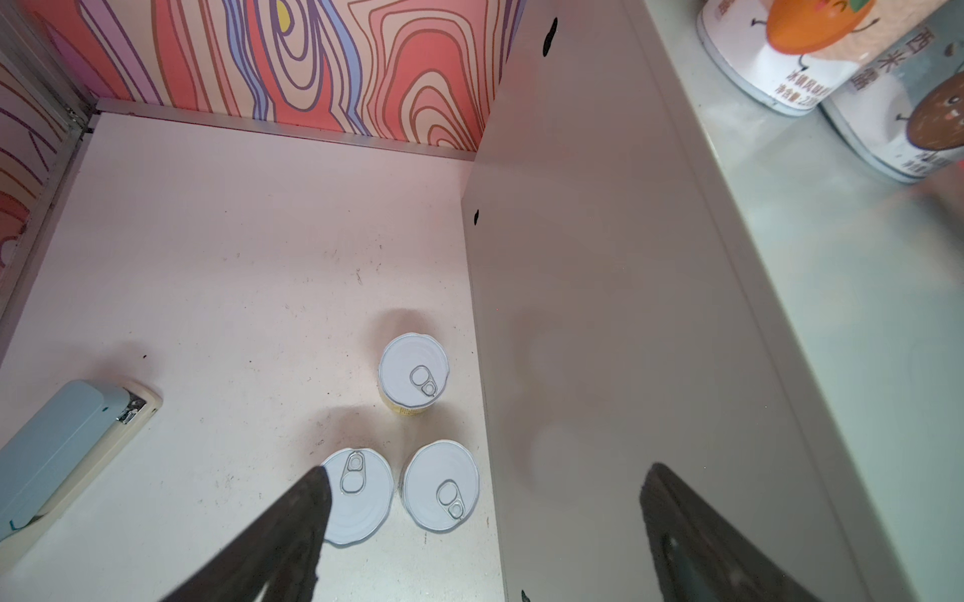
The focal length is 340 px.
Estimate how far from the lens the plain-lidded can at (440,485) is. around 32.0 cm
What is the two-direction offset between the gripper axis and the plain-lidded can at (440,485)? left by 4.0 cm, down by 20.7 cm
